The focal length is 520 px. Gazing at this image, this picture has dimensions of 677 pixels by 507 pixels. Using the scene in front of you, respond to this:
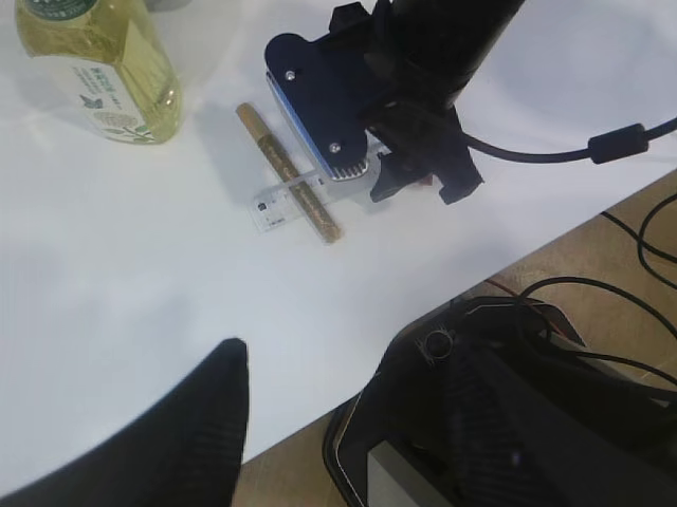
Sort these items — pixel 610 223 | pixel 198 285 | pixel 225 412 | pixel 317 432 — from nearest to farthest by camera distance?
pixel 225 412 → pixel 198 285 → pixel 317 432 → pixel 610 223

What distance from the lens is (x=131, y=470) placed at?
0.227 feet

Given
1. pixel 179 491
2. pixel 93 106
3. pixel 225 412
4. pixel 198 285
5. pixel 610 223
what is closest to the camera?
pixel 179 491

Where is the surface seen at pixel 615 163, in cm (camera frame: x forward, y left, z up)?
(43.2, -22.7, 5.9)

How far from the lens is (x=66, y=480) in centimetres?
6.7

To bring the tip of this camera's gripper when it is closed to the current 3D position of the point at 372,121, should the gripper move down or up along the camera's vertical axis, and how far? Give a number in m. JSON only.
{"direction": "up", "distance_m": 0.088}

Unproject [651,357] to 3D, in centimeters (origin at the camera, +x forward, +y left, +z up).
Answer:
(122.6, -72.7, -28.6)

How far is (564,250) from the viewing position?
123.8 cm

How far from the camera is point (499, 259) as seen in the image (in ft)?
1.34

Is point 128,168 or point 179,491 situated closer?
point 179,491

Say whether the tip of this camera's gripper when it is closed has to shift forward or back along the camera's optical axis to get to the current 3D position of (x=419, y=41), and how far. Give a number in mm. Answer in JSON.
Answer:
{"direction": "forward", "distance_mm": 110}

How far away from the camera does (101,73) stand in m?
0.29

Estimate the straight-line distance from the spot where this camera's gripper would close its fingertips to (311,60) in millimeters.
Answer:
181

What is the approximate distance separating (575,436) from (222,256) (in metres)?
0.34

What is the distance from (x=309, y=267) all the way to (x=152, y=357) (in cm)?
12.9

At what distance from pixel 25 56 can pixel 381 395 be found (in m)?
0.82

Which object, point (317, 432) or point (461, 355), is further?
point (317, 432)

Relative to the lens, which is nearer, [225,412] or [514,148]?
[225,412]

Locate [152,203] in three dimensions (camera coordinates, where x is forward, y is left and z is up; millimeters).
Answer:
(397, 142, 24)

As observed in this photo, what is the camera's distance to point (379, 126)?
0.859ft

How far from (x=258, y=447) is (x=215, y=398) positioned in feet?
1.00

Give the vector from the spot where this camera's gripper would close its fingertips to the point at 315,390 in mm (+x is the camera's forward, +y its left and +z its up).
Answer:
(259, 19, -81)

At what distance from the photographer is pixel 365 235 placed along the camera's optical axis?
405 mm

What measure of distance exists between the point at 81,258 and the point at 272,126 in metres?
0.17

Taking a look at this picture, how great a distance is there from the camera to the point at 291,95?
25.2 centimetres

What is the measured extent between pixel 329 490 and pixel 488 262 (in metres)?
0.84

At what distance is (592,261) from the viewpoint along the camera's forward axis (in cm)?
124.2
